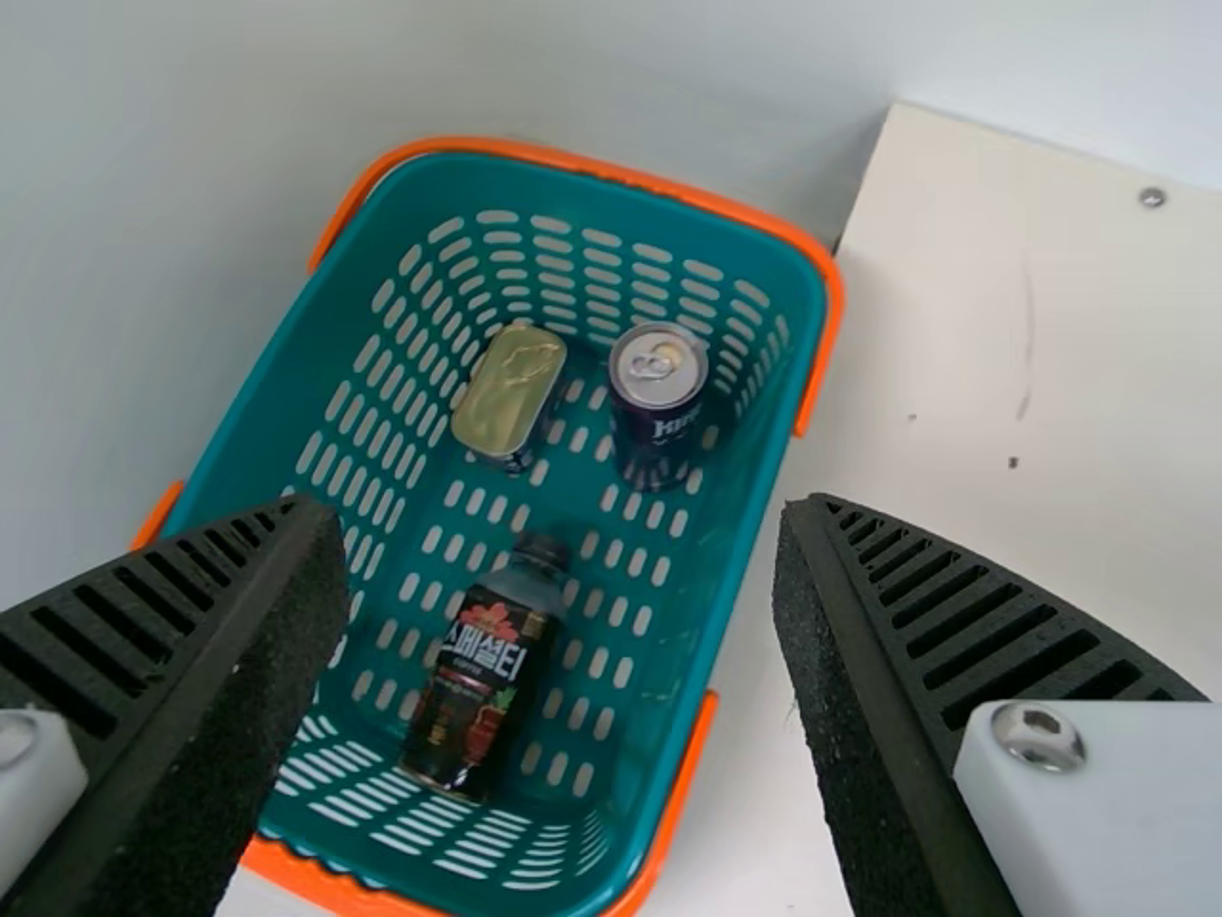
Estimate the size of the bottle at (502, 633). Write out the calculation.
True size ≈ 16.1 cm
Edge pixels: (441, 790), (541, 536)
Size in the image = sqrt((541 - 441)^2 + (790 - 536)^2) = 273 px
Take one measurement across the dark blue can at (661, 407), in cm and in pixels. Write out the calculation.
True size ≈ 4.7 cm
Edge pixels: (615, 407), (699, 407)
Size in the image = 699 - 615 = 84 px
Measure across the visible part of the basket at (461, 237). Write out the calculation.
True size ≈ 25.6 cm
Edge pixels: (207, 451), (726, 619)
Size in the image = sqrt((726 - 207)^2 + (619 - 451)^2) = 546 px
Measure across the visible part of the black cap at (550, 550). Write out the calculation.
True size ≈ 3.5 cm
Edge pixels: (520, 538), (569, 559)
Size in the image = sqrt((569 - 520)^2 + (559 - 538)^2) = 53 px
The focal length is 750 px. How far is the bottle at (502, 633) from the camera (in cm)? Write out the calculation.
Distance from the camera = focal length * true size / size in the image = 750 * 16.1 / 273 = 44.2 cm
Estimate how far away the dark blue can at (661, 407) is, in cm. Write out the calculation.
Distance from the camera = focal length * true size / size in the image = 750 * 4.7 / 84 = 42.0 cm
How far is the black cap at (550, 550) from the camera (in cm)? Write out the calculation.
Distance from the camera = focal length * true size / size in the image = 750 * 3.5 / 53 = 49.5 cm
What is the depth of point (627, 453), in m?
0.487
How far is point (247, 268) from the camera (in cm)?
53.4
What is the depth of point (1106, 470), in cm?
40.0
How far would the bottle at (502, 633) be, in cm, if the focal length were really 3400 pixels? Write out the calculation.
Distance from the camera = focal length * true size / size in the image = 3400 * 16.1 / 273 = 200.5 cm
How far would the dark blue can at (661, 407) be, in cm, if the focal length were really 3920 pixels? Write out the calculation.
Distance from the camera = focal length * true size / size in the image = 3920 * 4.7 / 84 = 219.3 cm
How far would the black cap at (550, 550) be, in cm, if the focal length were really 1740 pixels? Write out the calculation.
Distance from the camera = focal length * true size / size in the image = 1740 * 3.5 / 53 = 114.9 cm
